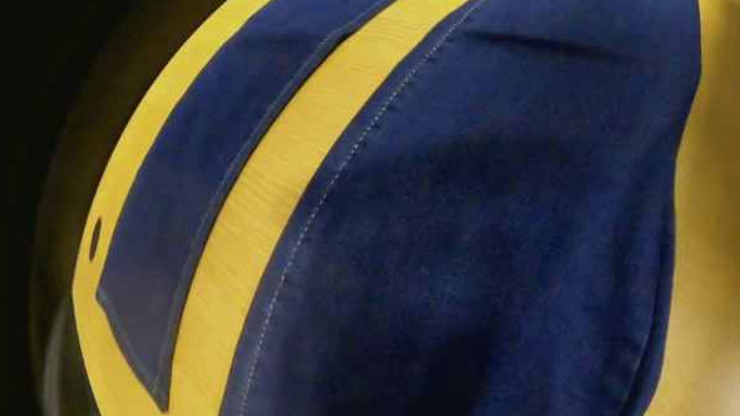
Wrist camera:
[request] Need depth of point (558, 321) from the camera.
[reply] 138 millimetres
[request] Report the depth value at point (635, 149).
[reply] 156 millimetres
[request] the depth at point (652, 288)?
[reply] 129 millimetres
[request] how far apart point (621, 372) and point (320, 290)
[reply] 138 millimetres
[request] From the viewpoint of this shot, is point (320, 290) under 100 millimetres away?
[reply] no
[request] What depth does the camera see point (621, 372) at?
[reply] 119 millimetres
